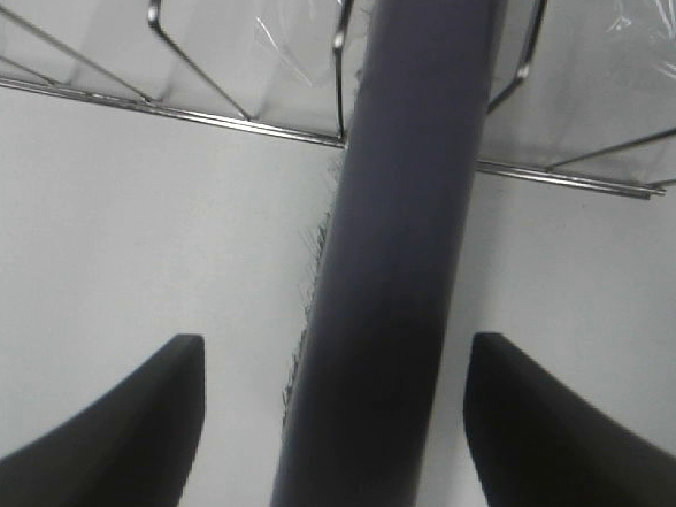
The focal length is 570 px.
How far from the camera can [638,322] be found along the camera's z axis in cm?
21.5

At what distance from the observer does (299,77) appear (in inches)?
8.51

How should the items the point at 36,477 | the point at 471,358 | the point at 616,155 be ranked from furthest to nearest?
the point at 616,155 > the point at 471,358 > the point at 36,477

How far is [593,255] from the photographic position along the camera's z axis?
0.702ft

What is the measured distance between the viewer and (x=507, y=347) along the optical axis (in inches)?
4.36

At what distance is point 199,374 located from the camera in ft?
0.376

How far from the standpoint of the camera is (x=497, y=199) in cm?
21.4

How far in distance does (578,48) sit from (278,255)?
134 mm

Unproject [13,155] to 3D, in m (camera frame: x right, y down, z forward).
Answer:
(-0.127, -0.038, 0.225)

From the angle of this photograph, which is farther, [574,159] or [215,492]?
[215,492]

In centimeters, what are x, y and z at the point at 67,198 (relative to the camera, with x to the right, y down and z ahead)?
(-10.6, -2.2, 22.6)

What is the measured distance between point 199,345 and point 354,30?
0.480 feet

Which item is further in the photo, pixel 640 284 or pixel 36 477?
pixel 640 284

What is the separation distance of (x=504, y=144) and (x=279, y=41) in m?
0.092

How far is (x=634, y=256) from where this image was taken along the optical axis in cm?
21.3

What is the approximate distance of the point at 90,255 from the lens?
0.748ft

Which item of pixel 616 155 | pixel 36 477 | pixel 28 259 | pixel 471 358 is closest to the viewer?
pixel 36 477

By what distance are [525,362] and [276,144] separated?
142 millimetres

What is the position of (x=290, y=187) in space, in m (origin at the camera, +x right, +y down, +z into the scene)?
(-0.018, -0.025, 0.221)

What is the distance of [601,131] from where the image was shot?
20.9 cm

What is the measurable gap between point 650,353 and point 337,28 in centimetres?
16.7

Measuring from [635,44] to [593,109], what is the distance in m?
0.027

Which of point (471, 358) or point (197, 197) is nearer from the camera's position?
point (471, 358)
